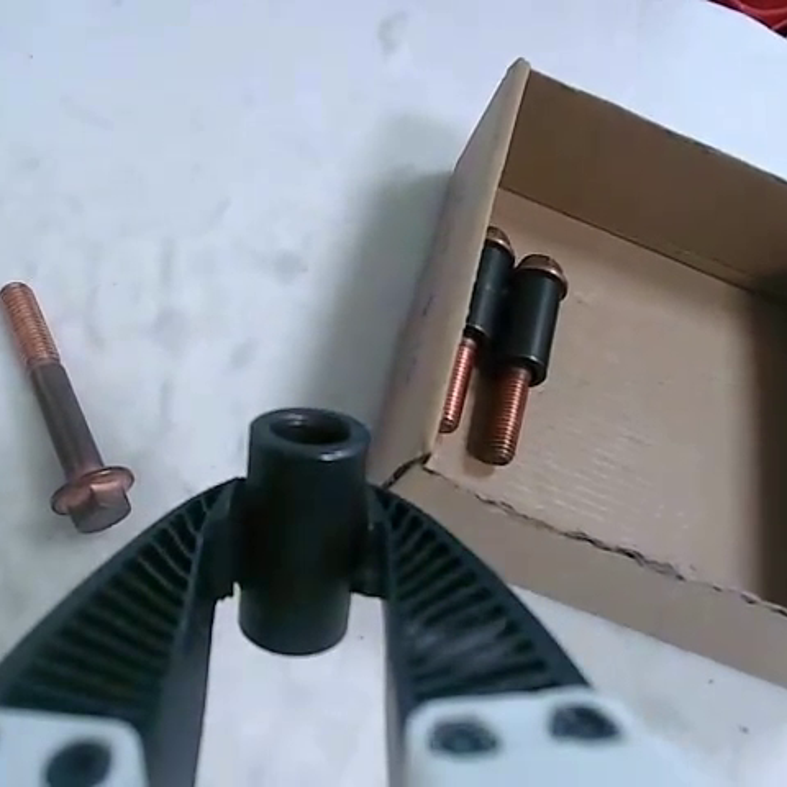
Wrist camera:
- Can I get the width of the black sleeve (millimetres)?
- ~21 mm
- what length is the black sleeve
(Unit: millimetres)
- ~41 mm
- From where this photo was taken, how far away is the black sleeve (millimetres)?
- ~117 mm
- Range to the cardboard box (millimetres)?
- ~258 mm
